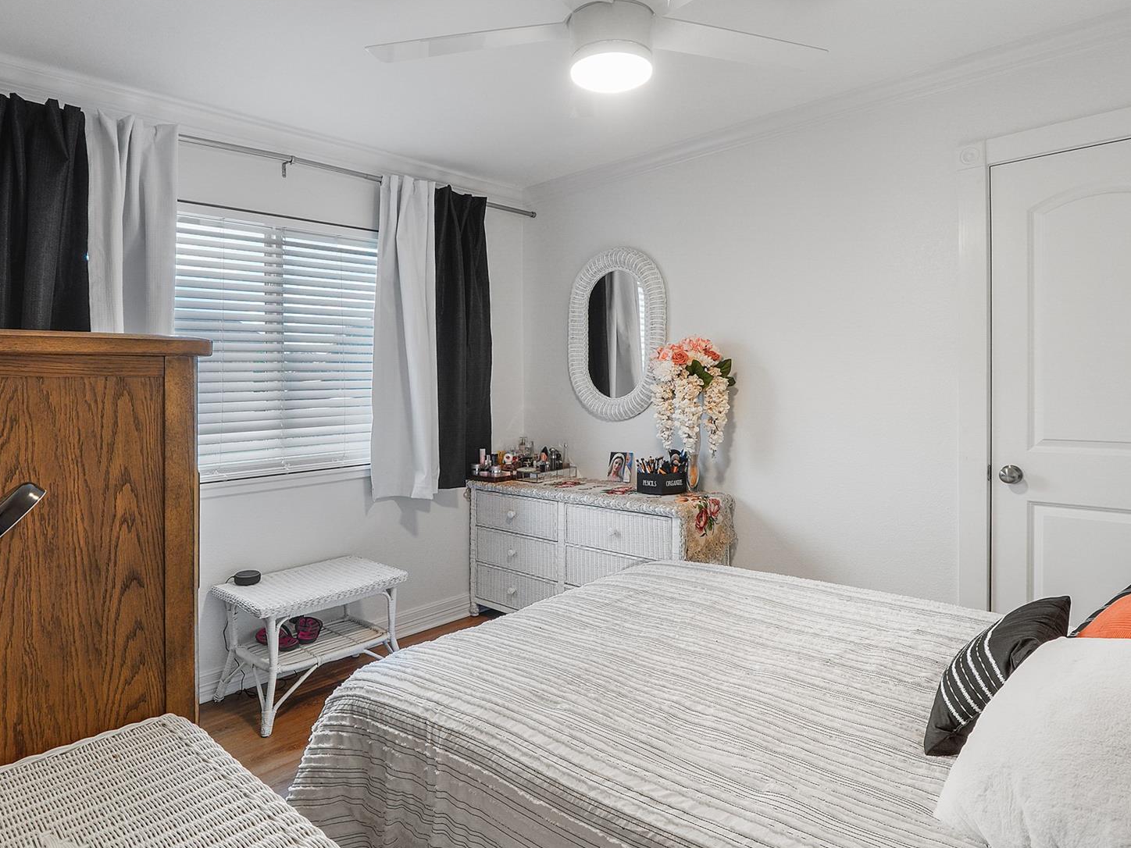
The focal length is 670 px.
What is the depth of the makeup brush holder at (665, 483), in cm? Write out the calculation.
Endpoints: (636, 483), (687, 483)
True span ≈ 24.9 cm
Apparent span = 687 − 636 = 51 px
Distance from the camera = focal length × true span / apparent span = 670 × 24.9 / 51 = 327.1 cm
